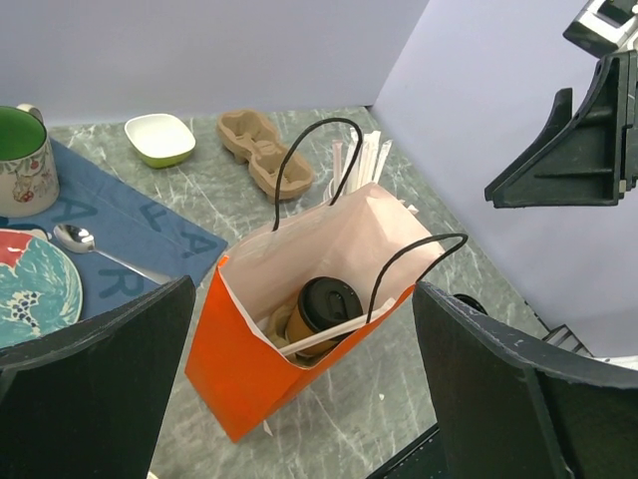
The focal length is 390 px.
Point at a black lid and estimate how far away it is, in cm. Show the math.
Pixel: (329, 303)
Edges: (300, 312), (353, 290)
Apparent span = √((353 - 300)² + (312 - 290)²) = 57 px
True span ≈ 7.4 cm
Depth = focal length × true span / apparent span = 390 × 7.4 / 57 = 50.6 cm
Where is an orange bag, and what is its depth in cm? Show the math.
Pixel: (346, 239)
Edges: (188, 377), (382, 189)
Apparent span = √((382 - 188)² + (377 - 189)²) = 270 px
True span ≈ 32.4 cm
Depth = focal length × true span / apparent span = 390 × 32.4 / 270 = 46.8 cm
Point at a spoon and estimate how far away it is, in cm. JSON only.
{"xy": [74, 239], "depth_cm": 53.5}
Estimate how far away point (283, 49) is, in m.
0.773
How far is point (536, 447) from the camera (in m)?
0.066
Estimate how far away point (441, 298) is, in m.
0.123
